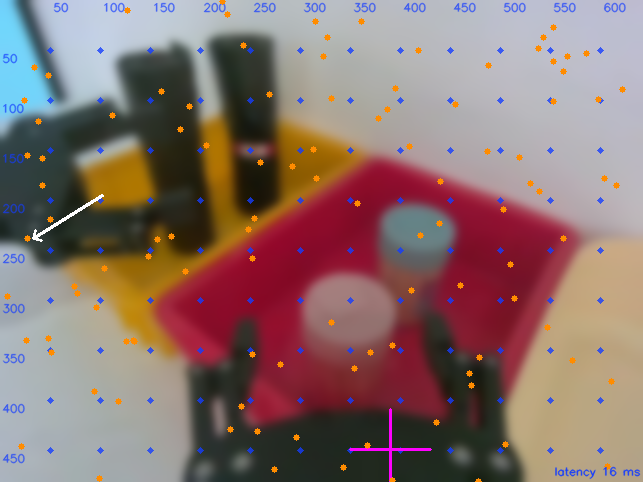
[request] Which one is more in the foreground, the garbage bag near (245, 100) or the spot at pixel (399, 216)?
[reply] The spot at pixel (399, 216)
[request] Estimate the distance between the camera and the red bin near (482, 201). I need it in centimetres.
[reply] Around 31.1cm
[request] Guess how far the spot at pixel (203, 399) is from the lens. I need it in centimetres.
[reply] Around 13.1cm
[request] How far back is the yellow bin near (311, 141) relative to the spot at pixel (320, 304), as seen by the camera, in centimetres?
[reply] Around 18.4cm
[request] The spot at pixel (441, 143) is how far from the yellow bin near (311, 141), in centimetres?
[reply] Around 12.7cm
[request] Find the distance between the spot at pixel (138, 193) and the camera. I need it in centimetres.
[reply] Around 38.0cm
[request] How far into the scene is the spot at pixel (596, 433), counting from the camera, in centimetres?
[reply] Around 24.0cm
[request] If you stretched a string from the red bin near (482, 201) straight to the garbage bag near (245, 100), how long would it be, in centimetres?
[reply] Around 20.6cm
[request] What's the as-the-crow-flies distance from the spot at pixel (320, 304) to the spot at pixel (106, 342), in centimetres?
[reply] Around 17.7cm
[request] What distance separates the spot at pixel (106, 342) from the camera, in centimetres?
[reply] Around 28.3cm
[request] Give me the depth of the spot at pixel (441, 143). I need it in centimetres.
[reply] Around 33.1cm
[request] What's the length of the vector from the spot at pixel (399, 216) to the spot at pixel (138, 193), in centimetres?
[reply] Around 25.8cm
